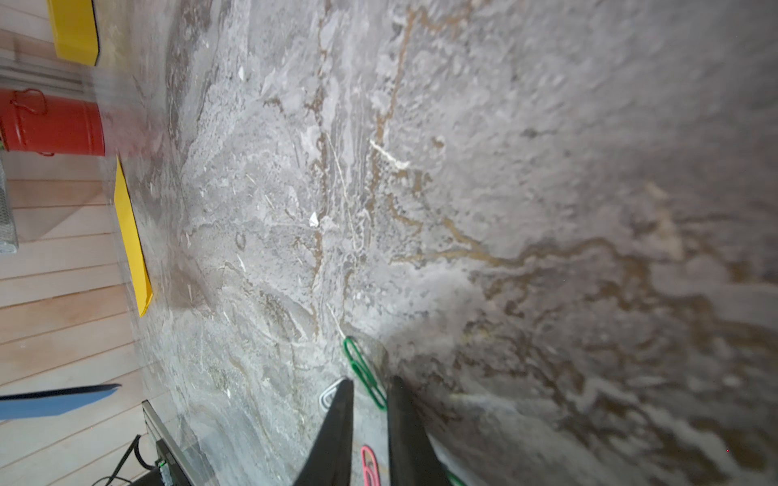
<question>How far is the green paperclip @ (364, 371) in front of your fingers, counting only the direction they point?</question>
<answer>That'd be 0.4 inches.</answer>
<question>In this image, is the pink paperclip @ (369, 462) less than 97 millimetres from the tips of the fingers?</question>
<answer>yes</answer>
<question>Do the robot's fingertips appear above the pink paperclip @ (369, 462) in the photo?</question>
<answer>Yes.</answer>
